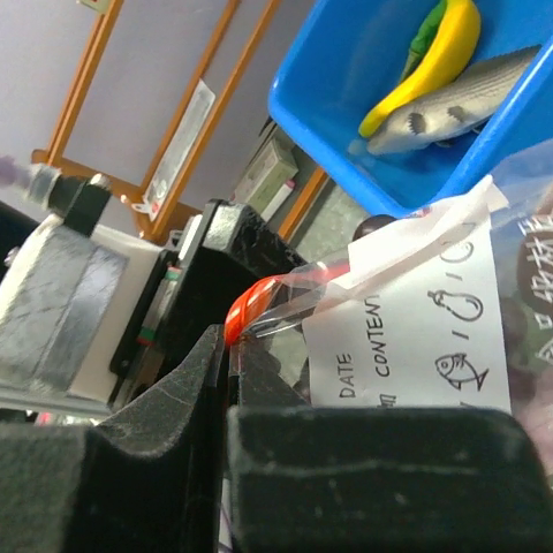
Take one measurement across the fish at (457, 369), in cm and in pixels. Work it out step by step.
True size ≈ 1.3 cm
Edges: (441, 357), (480, 386)
Size in the image = sqrt((480 - 441)^2 + (386 - 357)^2) = 49 px
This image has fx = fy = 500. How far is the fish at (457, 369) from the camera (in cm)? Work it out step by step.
Depth = focal length * true size / size in the image = 500 * 1.3 / 49 = 13.3 cm
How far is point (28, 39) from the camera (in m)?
0.626
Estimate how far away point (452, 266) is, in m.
0.133
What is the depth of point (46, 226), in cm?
13.3
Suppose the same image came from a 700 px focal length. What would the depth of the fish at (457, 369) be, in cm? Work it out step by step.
Depth = focal length * true size / size in the image = 700 * 1.3 / 49 = 18.6 cm
